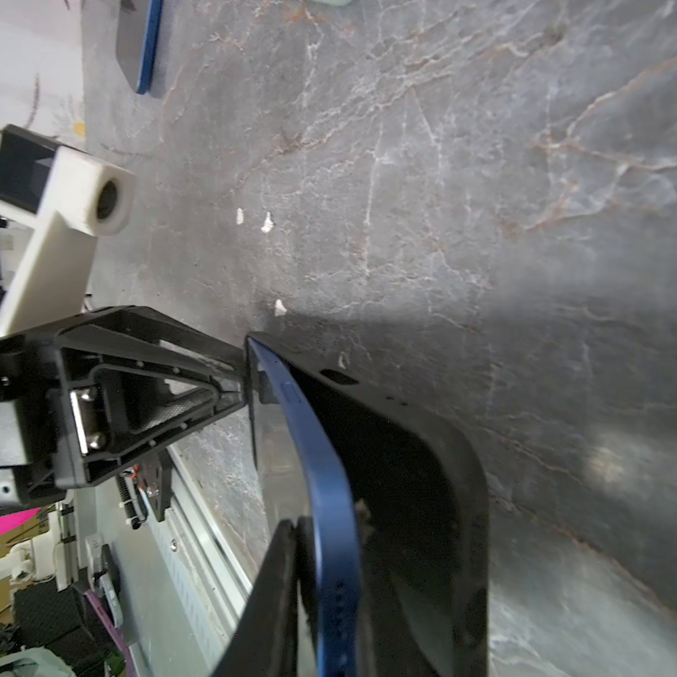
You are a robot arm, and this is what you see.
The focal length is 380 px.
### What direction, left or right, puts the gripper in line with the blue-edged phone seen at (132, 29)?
Left.

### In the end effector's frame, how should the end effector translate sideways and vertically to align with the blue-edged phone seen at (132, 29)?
14.9 cm to the left, 14.7 cm up.

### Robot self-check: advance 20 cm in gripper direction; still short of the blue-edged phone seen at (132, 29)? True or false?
True.

